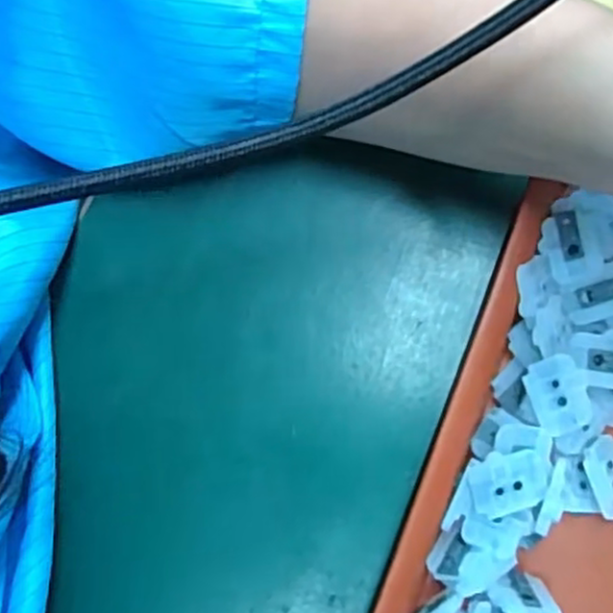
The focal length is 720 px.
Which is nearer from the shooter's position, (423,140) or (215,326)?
(423,140)

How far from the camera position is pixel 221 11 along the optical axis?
0.611ft

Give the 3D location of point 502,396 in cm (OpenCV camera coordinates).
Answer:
(6.0, 2.7, 21.9)

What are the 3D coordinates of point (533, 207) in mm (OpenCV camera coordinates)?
(71, -31, 217)

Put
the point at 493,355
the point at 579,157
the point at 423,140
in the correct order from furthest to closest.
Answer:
the point at 493,355 → the point at 423,140 → the point at 579,157

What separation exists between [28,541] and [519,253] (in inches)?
6.45

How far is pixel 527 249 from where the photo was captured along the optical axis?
0.22 meters

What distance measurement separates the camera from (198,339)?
0.24 m

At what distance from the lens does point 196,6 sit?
185 mm

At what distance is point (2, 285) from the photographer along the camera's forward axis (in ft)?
0.67

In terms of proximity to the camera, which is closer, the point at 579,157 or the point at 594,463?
the point at 579,157

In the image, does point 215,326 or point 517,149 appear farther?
point 215,326

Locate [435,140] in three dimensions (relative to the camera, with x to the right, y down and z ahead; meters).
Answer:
(0.036, -0.047, 0.197)

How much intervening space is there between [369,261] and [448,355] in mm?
41

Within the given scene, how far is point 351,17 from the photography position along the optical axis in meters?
0.18

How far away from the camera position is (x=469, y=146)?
19.4 centimetres

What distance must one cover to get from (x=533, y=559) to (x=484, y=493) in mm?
32

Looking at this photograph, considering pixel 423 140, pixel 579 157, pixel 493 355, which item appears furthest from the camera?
pixel 493 355

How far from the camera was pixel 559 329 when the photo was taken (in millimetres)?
213

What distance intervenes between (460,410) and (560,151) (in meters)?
0.09

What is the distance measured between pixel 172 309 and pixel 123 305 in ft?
0.05

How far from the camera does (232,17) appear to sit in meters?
0.19

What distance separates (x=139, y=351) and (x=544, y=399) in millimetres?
129
